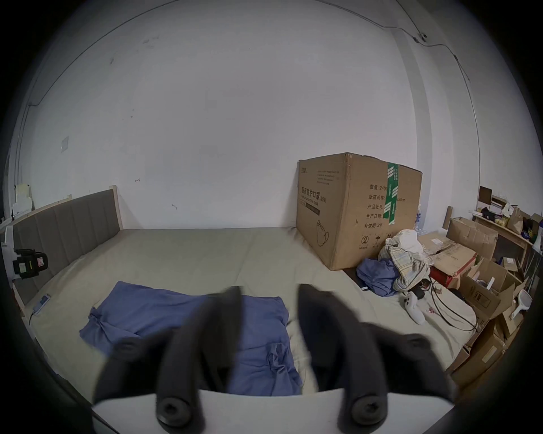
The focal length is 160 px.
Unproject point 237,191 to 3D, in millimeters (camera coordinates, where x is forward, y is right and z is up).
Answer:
(1113, -244, 181)

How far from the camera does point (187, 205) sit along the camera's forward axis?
1083mm

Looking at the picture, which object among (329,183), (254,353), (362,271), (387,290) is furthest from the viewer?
(329,183)

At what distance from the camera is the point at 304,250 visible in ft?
2.77

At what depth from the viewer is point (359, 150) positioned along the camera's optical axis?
114.3 cm

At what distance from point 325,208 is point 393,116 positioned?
4.599 feet

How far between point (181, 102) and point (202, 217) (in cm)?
89.0

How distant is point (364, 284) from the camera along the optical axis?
53.8cm

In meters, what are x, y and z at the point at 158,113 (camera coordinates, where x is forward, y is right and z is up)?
(0.845, -0.851, 0.786)

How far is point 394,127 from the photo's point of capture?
111.9cm

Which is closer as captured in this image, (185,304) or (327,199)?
(185,304)

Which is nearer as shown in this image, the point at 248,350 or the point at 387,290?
the point at 248,350

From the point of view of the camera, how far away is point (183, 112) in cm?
88.5

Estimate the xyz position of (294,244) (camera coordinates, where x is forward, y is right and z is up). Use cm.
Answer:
(91.1, 13.4, -15.6)

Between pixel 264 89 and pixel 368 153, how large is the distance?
997mm

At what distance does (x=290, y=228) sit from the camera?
1.17 meters

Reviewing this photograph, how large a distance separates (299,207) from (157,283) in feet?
3.17

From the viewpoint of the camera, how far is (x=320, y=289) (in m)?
0.53

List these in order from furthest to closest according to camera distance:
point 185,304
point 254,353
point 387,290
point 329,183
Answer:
point 329,183 → point 387,290 → point 185,304 → point 254,353

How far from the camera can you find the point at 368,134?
1.11 metres

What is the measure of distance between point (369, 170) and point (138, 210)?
155.6cm

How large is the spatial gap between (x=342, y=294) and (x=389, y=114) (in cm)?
166.6

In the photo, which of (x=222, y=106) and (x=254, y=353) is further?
(x=222, y=106)
